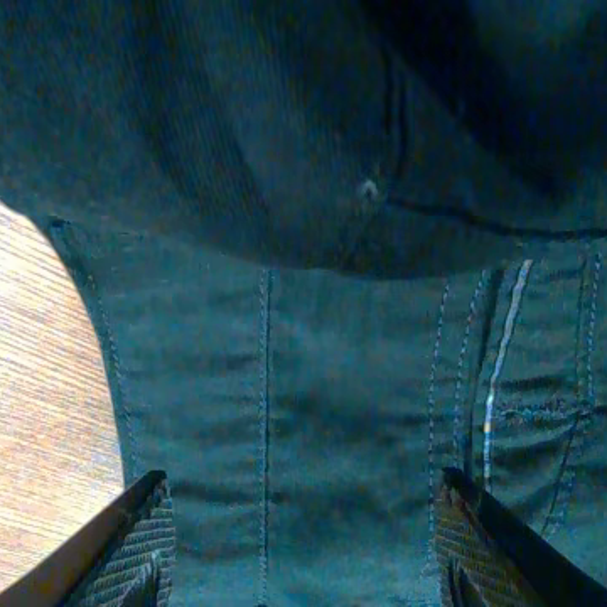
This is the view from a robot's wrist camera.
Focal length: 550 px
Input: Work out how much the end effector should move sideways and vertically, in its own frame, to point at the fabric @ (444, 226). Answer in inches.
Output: 1.4 right; 1.1 up
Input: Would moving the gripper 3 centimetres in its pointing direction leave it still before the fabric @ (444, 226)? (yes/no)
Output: yes
